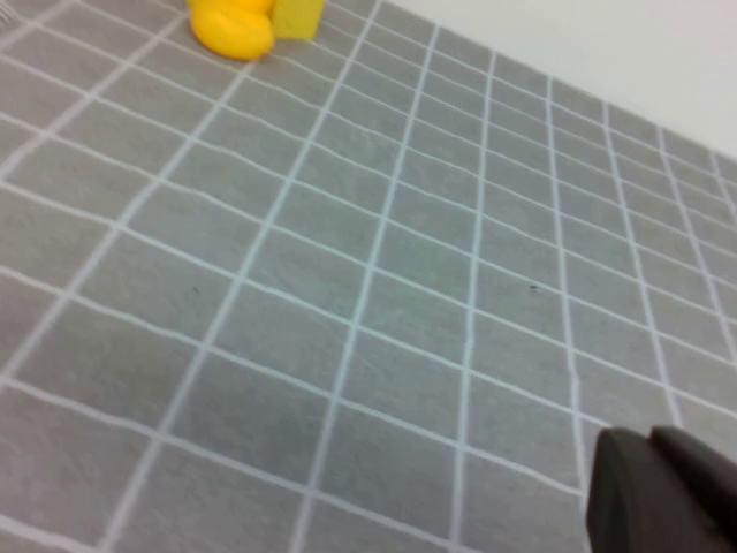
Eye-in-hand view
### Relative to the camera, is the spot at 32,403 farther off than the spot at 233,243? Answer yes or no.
no

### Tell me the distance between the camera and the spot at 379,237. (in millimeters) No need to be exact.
Roughly 324mm.

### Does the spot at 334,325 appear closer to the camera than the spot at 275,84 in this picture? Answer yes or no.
yes

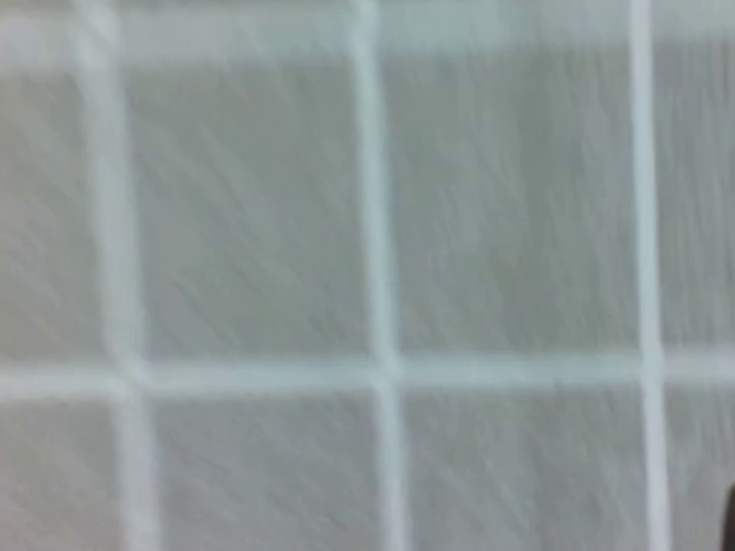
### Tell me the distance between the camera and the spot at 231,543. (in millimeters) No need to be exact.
Roughly 191mm.

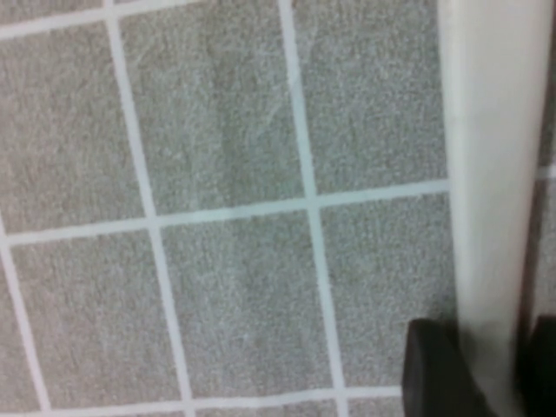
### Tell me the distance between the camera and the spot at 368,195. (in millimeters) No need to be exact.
Roughly 120mm.

